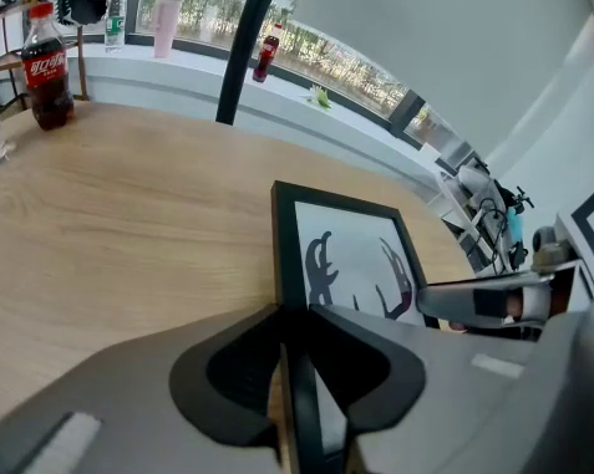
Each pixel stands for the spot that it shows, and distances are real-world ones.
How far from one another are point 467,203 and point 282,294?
98.8 centimetres

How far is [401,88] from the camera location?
0.866m

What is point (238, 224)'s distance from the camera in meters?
0.172

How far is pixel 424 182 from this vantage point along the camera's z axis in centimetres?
104.4

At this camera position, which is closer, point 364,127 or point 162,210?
point 162,210

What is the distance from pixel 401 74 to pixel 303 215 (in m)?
1.080

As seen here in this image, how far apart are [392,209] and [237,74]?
0.443m

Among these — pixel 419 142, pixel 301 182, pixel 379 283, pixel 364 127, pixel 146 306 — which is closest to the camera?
pixel 146 306

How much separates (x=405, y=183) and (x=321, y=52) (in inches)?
35.93

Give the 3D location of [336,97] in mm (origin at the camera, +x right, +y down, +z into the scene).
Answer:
(224, -771, 865)

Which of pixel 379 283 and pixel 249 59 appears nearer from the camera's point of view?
pixel 379 283

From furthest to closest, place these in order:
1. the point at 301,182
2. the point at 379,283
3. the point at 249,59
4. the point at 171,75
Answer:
the point at 171,75 > the point at 249,59 > the point at 301,182 > the point at 379,283

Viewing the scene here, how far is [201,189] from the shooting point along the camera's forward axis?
0.568 ft

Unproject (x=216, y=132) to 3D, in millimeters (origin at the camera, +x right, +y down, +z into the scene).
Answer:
(-116, -147, 230)

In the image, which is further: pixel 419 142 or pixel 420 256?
pixel 419 142

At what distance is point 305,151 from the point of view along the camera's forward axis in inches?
11.66

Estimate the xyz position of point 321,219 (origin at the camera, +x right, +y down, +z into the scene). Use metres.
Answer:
(0.019, -0.013, 0.144)

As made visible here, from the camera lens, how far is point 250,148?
9.51 inches

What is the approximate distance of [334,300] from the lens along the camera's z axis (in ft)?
0.415

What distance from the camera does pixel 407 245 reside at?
0.543 ft

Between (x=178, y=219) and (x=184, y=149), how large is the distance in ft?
0.339

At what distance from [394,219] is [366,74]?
1.152 m

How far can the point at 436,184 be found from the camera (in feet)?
3.499
